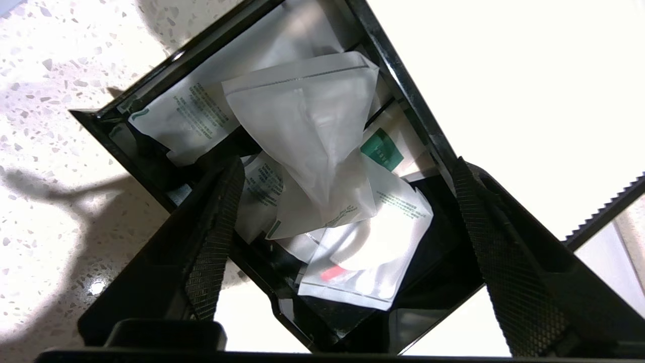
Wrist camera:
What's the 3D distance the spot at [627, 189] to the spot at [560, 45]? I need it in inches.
3.8 inches
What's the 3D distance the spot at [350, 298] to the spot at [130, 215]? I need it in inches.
5.5 inches
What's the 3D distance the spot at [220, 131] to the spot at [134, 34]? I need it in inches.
2.8 inches
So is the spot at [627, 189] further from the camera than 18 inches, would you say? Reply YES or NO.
NO
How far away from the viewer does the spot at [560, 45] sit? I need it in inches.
6.4 inches
